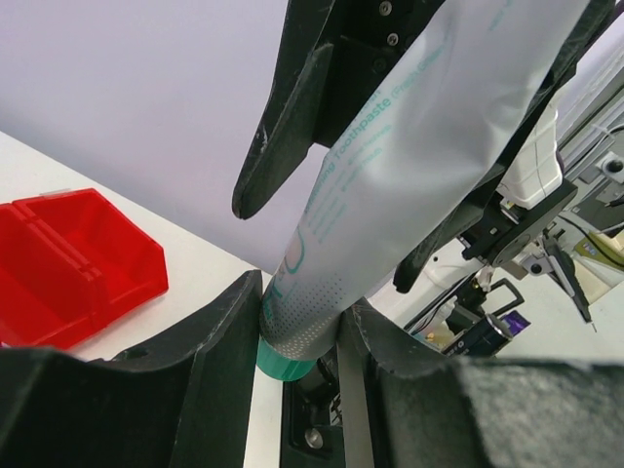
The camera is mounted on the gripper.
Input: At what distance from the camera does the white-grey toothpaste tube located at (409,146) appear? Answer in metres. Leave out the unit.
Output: 0.085
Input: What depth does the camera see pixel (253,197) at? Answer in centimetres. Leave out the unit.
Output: 13.2
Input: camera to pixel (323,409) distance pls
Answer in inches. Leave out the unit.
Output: 23.1
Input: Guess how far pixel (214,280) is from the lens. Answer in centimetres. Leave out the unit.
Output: 69.3
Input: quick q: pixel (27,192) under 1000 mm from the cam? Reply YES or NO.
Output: YES.
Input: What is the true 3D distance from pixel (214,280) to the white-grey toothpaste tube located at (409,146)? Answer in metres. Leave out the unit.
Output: 0.646
